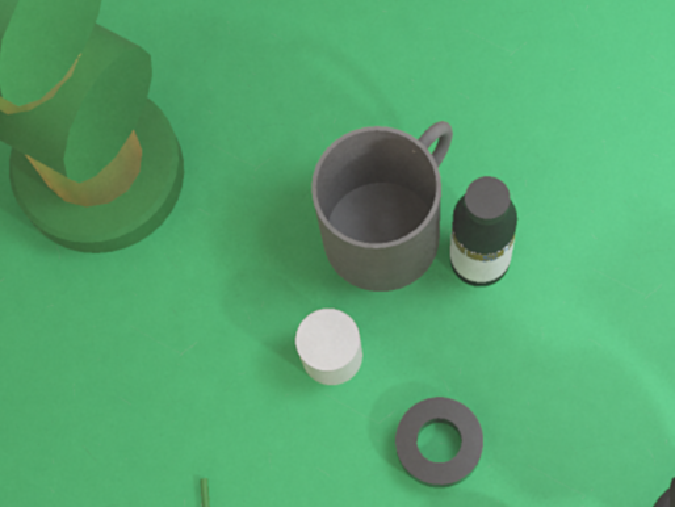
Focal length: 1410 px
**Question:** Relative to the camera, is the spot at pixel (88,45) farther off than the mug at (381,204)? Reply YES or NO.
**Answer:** NO

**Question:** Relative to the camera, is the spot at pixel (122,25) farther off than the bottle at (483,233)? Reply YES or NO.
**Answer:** YES

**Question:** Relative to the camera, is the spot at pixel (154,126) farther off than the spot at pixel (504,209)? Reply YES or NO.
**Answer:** YES

